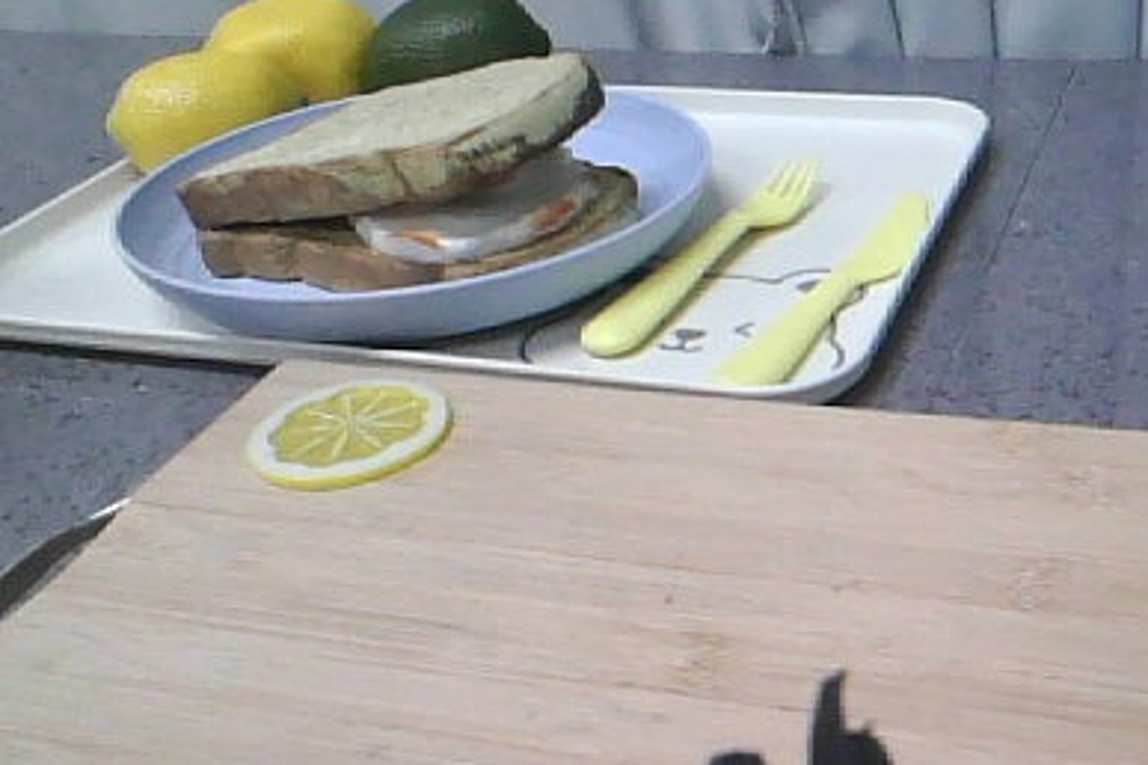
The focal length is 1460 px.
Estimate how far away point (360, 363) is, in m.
0.489
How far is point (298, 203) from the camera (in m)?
0.516
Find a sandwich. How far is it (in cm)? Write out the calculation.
Position in the image: (443, 179)
Edges: (201, 237), (567, 150)
Size in the image = sqrt((567 - 201)^2 + (237 - 150)^2) = 376 px
Actual size: about 13.8 cm
Distance = focal length * actual size / size in the image = 1460 * 13.8 / 376 = 53.6 cm
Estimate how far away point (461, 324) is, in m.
0.493
